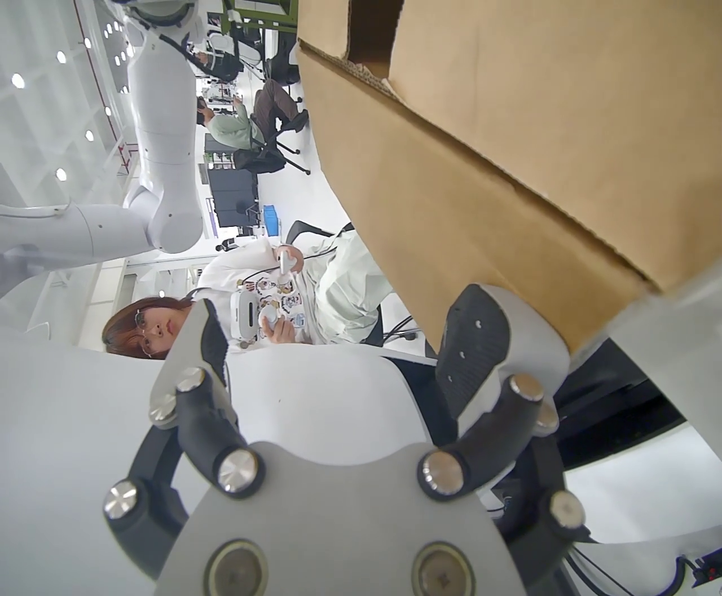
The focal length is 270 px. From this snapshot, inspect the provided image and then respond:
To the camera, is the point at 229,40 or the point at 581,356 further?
the point at 229,40

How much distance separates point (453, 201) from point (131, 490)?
0.402 ft

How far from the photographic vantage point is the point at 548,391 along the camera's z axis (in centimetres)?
7.5

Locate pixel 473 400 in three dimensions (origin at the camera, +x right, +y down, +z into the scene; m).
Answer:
(0.039, 0.036, 0.083)

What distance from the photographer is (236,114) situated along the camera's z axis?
2.484 meters

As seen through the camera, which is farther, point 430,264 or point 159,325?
point 159,325

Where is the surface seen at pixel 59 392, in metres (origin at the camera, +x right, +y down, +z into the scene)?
(-0.209, 0.078, 0.180)

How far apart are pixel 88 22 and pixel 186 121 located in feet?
25.135

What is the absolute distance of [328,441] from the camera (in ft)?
0.720

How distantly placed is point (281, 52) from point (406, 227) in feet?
10.176

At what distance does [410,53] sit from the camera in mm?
95

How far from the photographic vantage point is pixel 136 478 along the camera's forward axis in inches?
2.48

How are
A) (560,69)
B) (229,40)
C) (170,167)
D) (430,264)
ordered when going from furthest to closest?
(229,40)
(170,167)
(430,264)
(560,69)

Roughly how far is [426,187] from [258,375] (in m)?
0.217

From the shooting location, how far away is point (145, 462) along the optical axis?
0.068m

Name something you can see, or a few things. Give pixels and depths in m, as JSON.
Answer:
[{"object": "box", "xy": [508, 141], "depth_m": 0.071}]

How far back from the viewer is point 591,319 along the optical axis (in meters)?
0.060

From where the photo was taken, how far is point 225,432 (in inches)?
2.67
